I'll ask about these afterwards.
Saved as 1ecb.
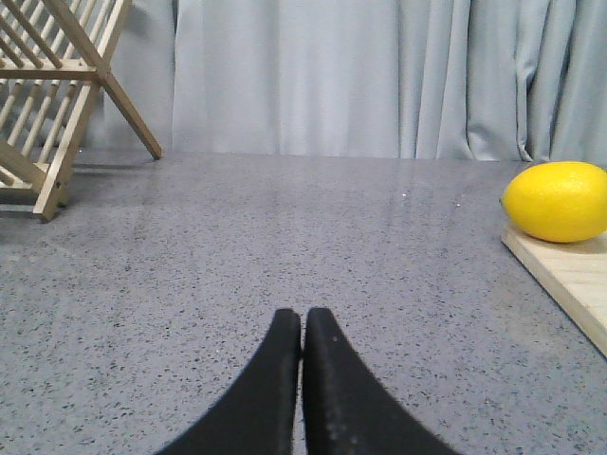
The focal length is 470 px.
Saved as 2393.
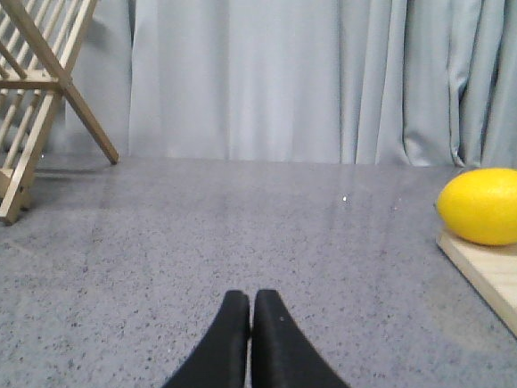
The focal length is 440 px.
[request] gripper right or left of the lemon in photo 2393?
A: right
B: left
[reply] B
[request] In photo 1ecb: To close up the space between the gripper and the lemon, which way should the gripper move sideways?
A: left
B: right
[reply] B
